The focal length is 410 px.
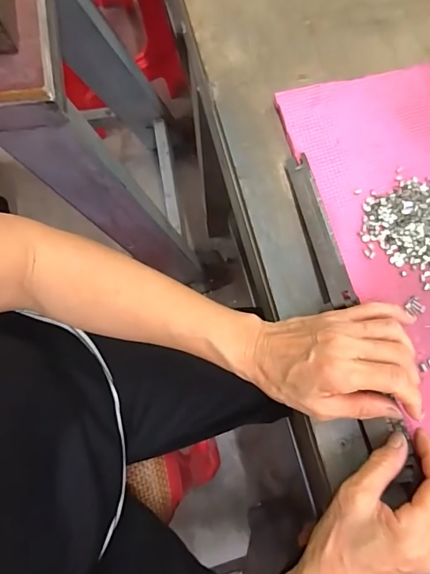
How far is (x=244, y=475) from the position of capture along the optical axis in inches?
38.67

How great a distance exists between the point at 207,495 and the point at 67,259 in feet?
2.732

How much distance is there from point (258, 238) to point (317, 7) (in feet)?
0.896

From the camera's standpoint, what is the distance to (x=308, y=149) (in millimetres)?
376

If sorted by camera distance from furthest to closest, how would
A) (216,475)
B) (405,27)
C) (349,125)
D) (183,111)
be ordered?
(183,111)
(216,475)
(405,27)
(349,125)

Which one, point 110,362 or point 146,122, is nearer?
point 110,362

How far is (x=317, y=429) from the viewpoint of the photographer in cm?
33.9

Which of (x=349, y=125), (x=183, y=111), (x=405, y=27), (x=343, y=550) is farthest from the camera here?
(x=183, y=111)

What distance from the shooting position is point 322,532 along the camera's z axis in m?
0.286

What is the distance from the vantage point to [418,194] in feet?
1.182

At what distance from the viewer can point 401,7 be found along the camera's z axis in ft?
1.394

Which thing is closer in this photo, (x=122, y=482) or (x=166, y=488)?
(x=122, y=482)

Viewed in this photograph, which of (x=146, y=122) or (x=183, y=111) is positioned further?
(x=183, y=111)

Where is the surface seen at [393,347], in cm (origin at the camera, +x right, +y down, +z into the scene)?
(13.1, 4.4, 28.8)

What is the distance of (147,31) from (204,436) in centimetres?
95.0

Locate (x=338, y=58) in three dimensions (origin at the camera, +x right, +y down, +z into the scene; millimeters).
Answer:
(134, -246, 419)

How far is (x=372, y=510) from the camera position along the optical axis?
0.274 metres

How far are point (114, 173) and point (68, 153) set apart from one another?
0.330ft

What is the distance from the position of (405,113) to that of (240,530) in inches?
35.99

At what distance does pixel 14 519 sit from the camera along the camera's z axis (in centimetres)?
27.6

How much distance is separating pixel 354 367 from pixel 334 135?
0.747ft

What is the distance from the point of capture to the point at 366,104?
0.387m

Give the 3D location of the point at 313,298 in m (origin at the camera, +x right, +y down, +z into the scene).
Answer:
(0.093, 0.010, 0.369)
